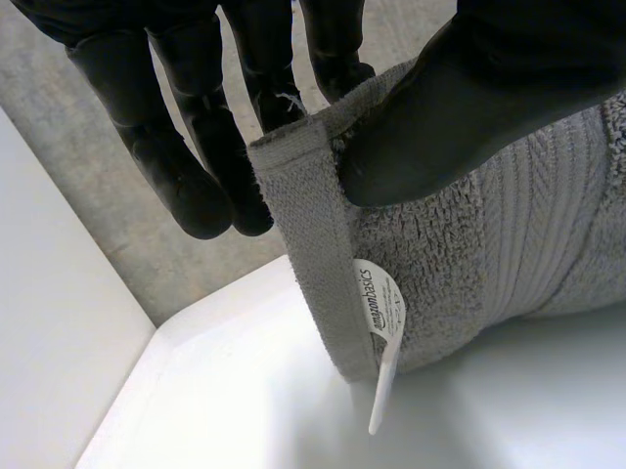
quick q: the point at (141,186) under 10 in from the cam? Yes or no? no
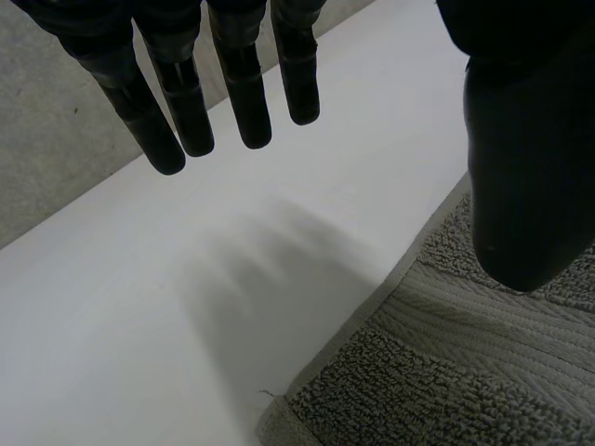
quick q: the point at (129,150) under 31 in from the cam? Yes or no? yes
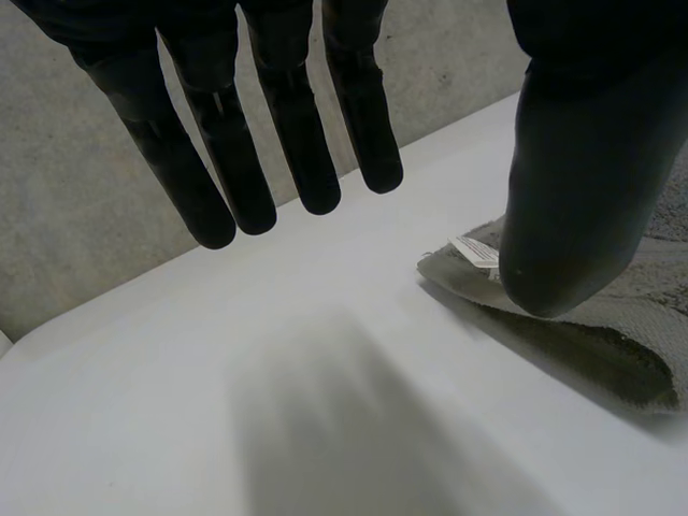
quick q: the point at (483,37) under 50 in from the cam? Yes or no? yes
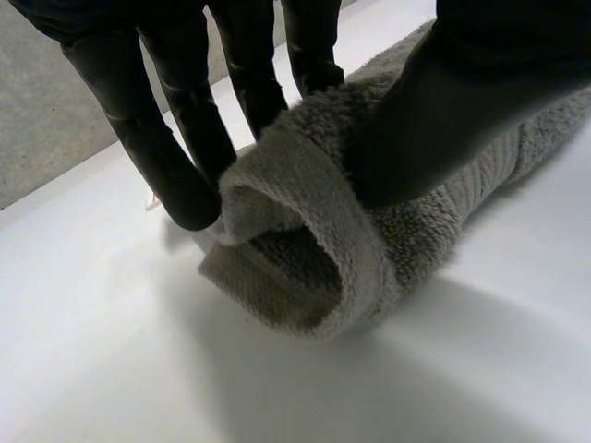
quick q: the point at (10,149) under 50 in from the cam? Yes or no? yes
